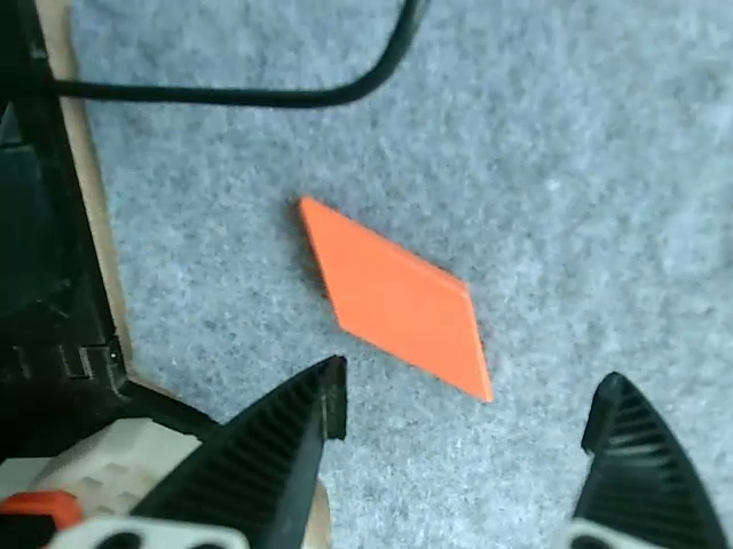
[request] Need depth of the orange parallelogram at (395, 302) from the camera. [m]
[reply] Its depth is about 0.127 m.
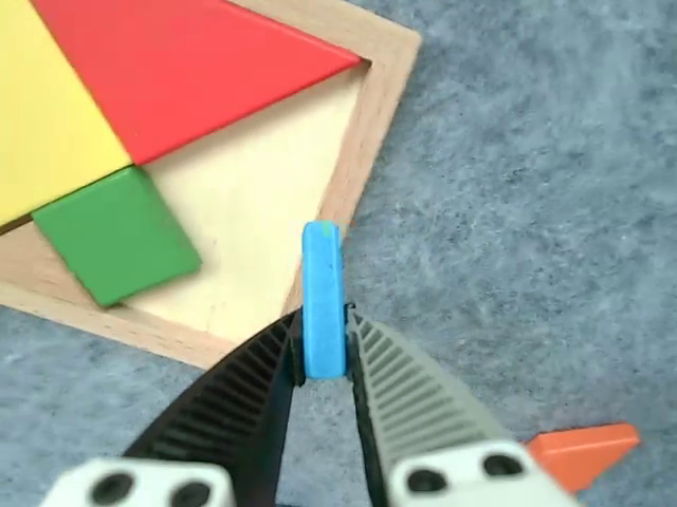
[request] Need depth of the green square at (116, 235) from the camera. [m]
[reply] Its depth is about 0.142 m.
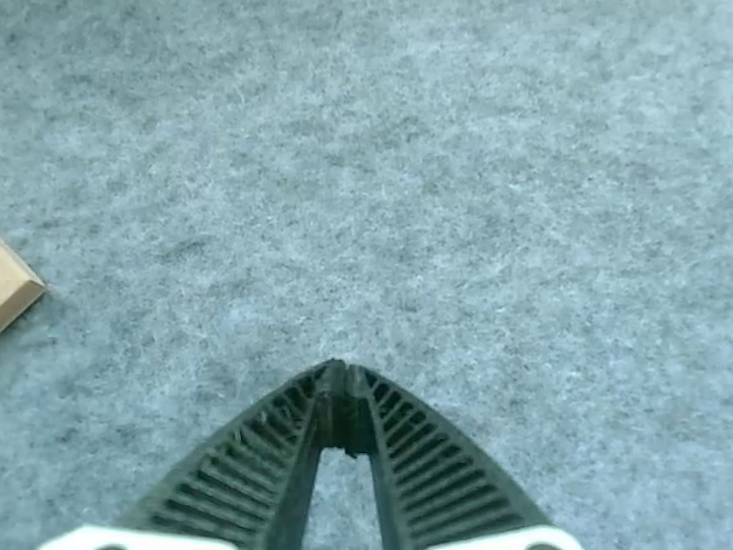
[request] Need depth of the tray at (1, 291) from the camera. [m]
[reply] Its depth is about 0.168 m.
